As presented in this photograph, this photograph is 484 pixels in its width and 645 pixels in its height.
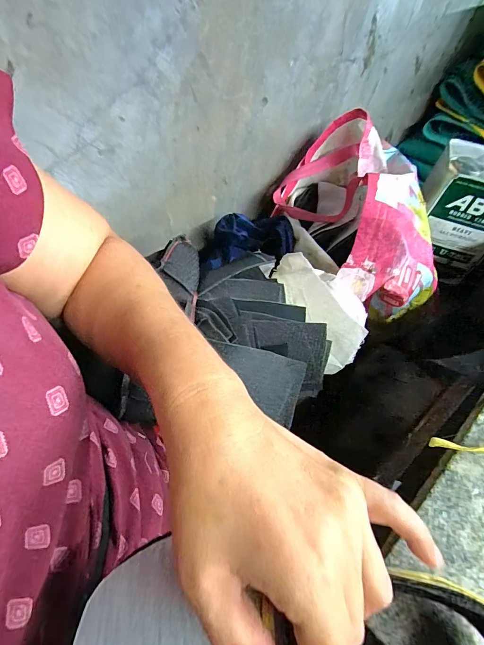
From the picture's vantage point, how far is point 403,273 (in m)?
0.465

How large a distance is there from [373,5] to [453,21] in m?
0.282

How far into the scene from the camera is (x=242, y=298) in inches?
15.40

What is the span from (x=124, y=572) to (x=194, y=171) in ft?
1.640

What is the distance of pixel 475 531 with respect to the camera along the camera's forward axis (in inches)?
9.04

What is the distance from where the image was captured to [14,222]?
0.182m

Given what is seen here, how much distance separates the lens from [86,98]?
366mm

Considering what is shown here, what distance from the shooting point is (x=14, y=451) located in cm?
16.4

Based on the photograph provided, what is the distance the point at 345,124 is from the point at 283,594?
0.682 meters

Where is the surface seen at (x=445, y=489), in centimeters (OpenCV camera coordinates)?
(14.4, 11.8, 24.1)

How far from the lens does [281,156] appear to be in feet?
2.010

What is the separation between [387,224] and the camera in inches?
18.08

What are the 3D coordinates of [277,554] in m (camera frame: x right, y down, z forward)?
(0.013, 0.085, 0.125)

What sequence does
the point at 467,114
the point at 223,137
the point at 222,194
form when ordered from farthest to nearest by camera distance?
the point at 467,114 > the point at 222,194 > the point at 223,137

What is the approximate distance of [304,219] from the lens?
61.1 centimetres

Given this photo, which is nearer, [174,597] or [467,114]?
[174,597]

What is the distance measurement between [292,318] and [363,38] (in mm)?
487

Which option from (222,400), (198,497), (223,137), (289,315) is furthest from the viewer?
(223,137)

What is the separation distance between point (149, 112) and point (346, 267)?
0.315 meters

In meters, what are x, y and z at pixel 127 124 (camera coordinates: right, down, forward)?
(-0.137, -0.237, 0.410)

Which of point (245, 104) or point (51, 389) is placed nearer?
point (51, 389)

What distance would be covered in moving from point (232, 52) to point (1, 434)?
0.487 meters
